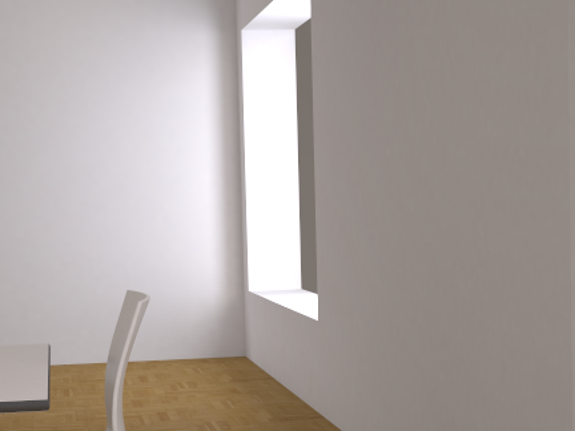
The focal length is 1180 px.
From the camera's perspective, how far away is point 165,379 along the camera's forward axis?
792 centimetres

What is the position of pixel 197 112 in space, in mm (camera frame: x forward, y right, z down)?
(8963, -684, -779)

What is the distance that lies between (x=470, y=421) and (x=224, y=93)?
5200 mm

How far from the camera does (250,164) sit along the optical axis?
882 centimetres

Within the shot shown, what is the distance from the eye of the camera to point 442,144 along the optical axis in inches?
175

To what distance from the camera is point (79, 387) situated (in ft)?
25.1

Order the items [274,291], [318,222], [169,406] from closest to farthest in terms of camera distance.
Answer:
[318,222] → [169,406] → [274,291]

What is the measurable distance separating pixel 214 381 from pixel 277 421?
59.8 inches

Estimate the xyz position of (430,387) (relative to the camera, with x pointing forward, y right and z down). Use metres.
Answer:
(4.63, 0.56, 0.67)

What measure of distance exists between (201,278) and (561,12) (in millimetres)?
5831

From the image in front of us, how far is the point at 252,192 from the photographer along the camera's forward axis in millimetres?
8822

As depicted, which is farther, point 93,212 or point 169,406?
point 93,212

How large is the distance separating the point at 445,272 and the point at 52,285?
194 inches

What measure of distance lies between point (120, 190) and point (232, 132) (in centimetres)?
96

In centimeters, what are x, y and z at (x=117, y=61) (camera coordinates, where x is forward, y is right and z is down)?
(884, -127, -115)

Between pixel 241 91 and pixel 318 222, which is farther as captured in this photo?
pixel 241 91

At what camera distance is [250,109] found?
8.81m

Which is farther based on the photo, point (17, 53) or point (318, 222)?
point (17, 53)

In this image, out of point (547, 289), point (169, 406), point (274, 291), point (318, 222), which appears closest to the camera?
point (547, 289)

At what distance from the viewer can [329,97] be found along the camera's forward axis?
20.2 ft

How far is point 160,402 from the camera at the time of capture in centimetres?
702

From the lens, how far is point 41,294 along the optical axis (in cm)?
874

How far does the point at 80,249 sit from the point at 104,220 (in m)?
0.29
